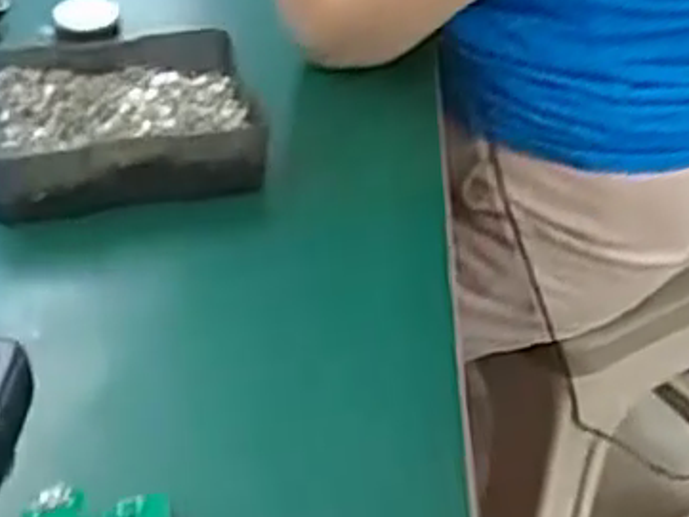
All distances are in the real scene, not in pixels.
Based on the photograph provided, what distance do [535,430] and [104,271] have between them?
1.528 ft

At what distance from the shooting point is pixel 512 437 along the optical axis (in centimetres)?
92.5

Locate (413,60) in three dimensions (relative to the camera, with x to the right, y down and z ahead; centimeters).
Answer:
(4.5, -13.3, 74.7)

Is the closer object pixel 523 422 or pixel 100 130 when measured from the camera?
pixel 100 130

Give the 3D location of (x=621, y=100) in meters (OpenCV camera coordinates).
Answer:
(0.195, -0.112, 0.802)

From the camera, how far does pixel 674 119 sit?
2.693 ft

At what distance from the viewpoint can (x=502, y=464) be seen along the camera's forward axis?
932 mm

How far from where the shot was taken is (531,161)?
0.821 meters

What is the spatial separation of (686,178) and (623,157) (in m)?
0.067

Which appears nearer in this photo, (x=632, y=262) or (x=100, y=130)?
(x=100, y=130)

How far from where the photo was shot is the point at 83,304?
57.5 cm

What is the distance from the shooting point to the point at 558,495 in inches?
38.54

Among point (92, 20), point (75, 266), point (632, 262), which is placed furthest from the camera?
point (632, 262)

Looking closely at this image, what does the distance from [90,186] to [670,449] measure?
2.883 feet

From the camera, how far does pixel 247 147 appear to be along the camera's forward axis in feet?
2.026

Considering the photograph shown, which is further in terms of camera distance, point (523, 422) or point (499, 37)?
point (523, 422)

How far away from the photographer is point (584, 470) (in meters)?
0.987

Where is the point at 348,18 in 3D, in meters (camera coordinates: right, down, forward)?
(0.002, -0.151, 0.700)

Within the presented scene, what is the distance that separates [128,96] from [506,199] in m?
0.302

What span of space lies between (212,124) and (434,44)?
181 mm

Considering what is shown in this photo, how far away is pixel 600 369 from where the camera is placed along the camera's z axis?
0.939 meters

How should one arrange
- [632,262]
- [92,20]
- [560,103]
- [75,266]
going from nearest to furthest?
[75,266], [92,20], [560,103], [632,262]

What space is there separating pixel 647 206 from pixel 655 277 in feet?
0.235
